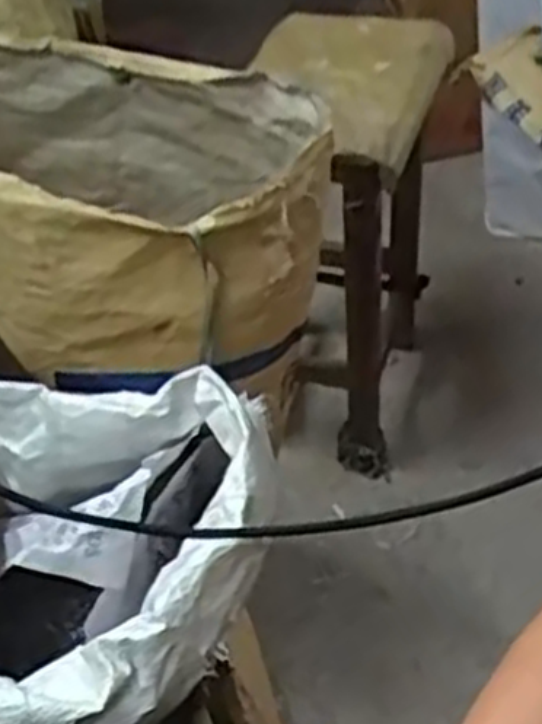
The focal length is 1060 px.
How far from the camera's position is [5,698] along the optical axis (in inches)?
21.88

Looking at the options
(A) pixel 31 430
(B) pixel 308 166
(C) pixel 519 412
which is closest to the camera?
(A) pixel 31 430

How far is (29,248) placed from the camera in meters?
0.837

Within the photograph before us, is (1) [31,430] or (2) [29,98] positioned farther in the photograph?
(2) [29,98]

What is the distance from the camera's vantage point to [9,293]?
878 millimetres

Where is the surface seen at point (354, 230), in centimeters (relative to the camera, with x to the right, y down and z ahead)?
(10.6, -16.3, 140.0)

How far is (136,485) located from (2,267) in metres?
0.306

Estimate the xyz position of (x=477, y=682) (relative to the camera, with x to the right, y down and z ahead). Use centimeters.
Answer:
(26.2, 40.6, 131.8)

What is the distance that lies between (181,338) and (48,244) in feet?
0.486

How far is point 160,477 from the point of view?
2.202ft

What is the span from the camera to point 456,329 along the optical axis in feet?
6.400

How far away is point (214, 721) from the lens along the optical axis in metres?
0.668

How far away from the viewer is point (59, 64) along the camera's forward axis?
3.541 ft

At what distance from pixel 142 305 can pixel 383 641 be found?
0.649 m

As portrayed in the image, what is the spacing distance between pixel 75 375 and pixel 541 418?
3.226 ft

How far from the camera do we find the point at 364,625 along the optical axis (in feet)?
4.417

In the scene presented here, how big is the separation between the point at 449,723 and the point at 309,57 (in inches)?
35.46

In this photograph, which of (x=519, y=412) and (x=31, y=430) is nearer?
(x=31, y=430)

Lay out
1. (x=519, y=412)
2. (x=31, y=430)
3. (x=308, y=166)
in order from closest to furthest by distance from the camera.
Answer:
(x=31, y=430)
(x=308, y=166)
(x=519, y=412)

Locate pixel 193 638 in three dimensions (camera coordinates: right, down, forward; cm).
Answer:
(-4.4, 15.6, 58.2)

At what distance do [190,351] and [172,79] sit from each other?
0.976 ft

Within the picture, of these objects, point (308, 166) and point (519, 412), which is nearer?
point (308, 166)

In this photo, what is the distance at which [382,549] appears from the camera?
143.7 centimetres
